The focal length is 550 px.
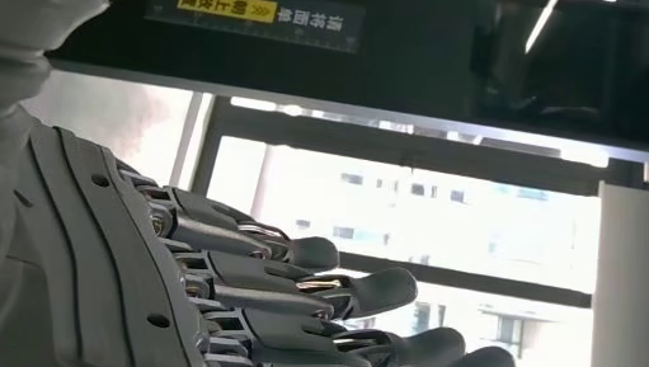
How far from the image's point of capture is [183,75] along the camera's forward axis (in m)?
0.514

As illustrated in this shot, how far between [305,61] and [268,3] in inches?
2.66

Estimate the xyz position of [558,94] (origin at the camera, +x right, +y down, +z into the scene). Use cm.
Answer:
(22.3, -8.5, 49.5)

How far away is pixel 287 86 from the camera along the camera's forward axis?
1.667ft

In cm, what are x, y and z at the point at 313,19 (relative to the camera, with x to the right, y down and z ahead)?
(-1.0, -15.5, 51.6)

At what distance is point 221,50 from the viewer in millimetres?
515

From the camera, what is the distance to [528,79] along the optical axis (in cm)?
49.8

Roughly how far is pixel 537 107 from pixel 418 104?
0.114m

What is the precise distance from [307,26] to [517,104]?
0.692 ft

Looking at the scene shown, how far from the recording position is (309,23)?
1.691 feet

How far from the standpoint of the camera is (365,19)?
1.686 ft

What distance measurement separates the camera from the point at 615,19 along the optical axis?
0.503 metres

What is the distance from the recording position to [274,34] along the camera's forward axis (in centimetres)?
51.5

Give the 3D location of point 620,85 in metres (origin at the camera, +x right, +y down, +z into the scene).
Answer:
(0.286, -0.094, 0.493)

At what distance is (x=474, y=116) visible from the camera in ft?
1.627
